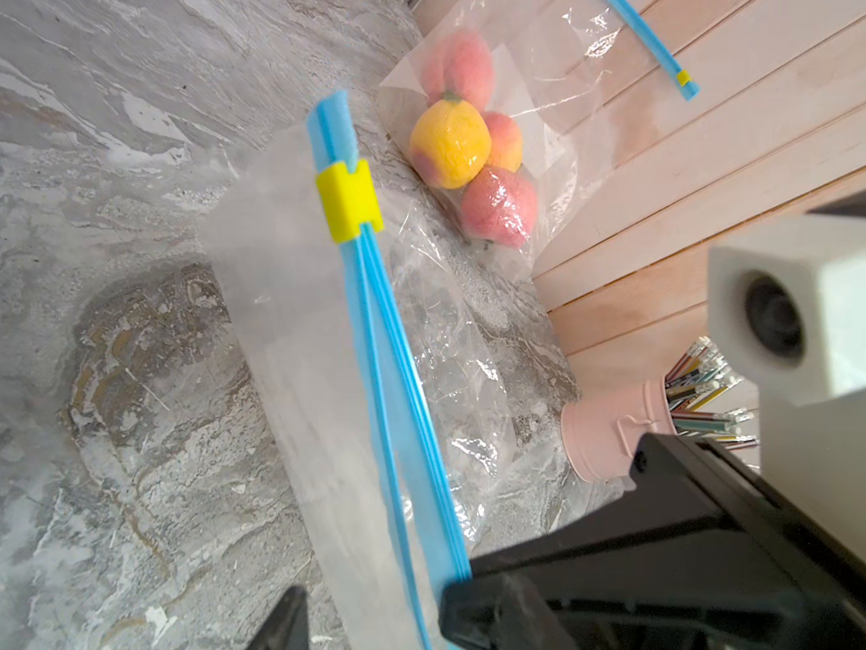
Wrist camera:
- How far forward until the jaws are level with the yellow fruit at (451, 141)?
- 361 millimeters.
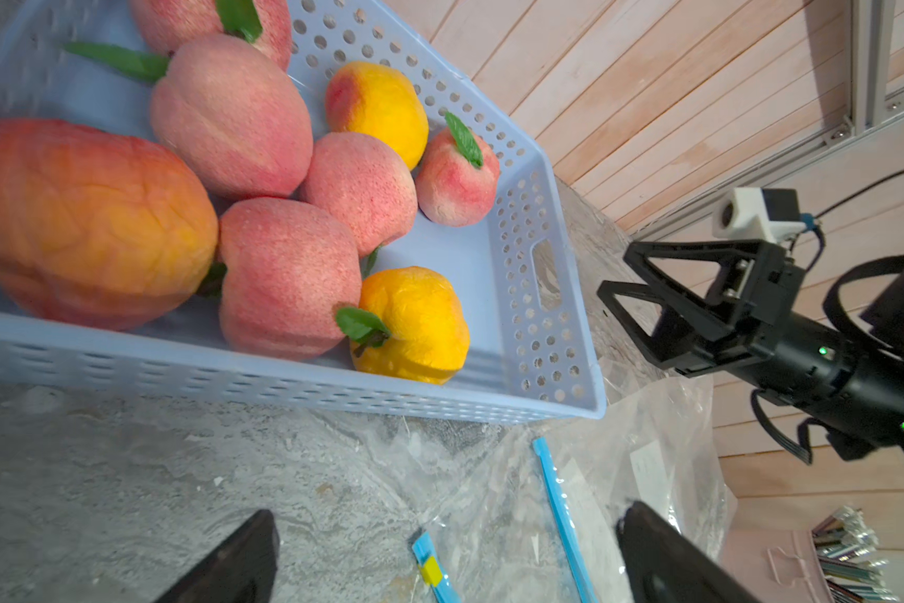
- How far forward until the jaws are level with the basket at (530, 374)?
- 167 millimeters.
